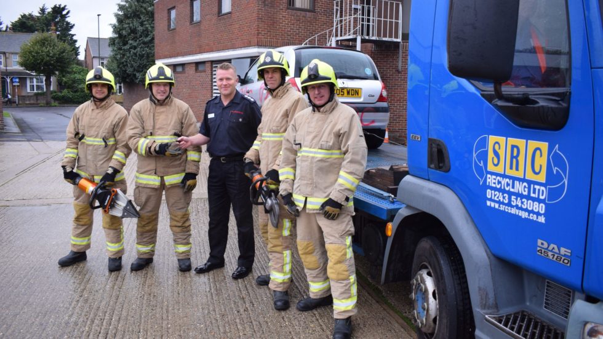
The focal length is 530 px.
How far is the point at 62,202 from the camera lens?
317 inches

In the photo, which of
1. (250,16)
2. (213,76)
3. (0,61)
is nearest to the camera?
(250,16)

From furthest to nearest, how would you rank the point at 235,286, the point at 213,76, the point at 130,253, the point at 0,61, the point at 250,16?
1. the point at 0,61
2. the point at 213,76
3. the point at 250,16
4. the point at 130,253
5. the point at 235,286

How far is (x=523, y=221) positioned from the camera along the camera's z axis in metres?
2.37

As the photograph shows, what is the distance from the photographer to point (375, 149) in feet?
23.0

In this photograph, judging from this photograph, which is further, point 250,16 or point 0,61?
point 0,61

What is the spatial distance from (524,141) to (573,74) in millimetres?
366

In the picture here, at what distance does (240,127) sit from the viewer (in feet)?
15.9

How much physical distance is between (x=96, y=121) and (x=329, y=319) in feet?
9.49

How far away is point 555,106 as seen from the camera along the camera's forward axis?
6.98ft

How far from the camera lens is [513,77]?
2.34 metres

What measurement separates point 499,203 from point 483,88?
1.83 feet

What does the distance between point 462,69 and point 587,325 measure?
108 cm

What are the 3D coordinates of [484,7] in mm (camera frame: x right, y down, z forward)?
(697, -618, 2031)

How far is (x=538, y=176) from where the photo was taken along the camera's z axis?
2.28m

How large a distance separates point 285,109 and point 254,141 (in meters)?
0.64

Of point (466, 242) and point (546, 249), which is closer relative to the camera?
point (546, 249)

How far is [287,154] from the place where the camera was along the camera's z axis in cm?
400

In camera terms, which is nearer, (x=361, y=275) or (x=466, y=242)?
(x=466, y=242)

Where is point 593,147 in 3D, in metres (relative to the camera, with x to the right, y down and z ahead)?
(1.10, -0.08, 2.00)

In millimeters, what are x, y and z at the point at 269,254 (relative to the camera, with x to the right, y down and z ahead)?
(-272, 714, 4488)

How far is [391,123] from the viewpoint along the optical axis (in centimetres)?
1538

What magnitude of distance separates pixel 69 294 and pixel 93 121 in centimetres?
162
